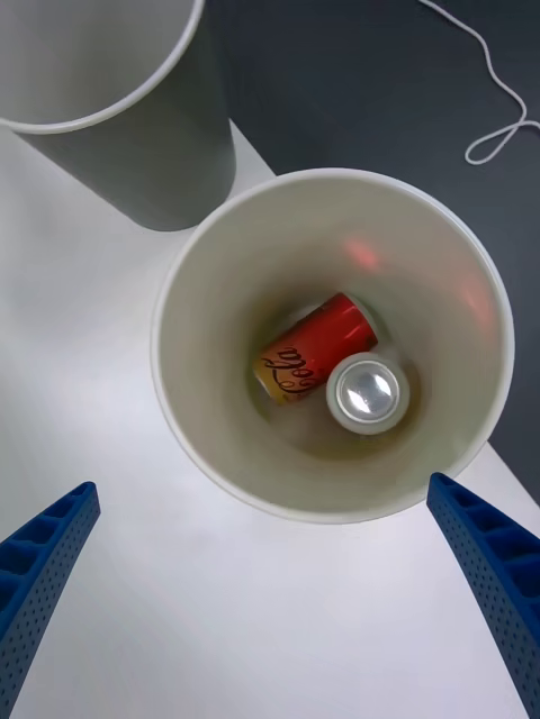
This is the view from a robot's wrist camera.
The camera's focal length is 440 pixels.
Could you estimate how far the spot at pixel (86, 18) is from the camera, in mm? Reply in plain English. Answer: The spot at pixel (86, 18) sits 394 mm from the camera.
Check: the silver-topped red can at pixel (365, 389) nearer than 150 mm to camera? Reply YES or NO. Answer: NO
Tell me which of the green bin at pixel (282, 243) and the spot at pixel (249, 555) is more distant from the lens. Reply in plain English. Answer: Between the green bin at pixel (282, 243) and the spot at pixel (249, 555), the more distant from the lens is the spot at pixel (249, 555).
depth check: the spot at pixel (459, 358) beyond the spot at pixel (276, 460)? Reply YES or NO. Answer: NO
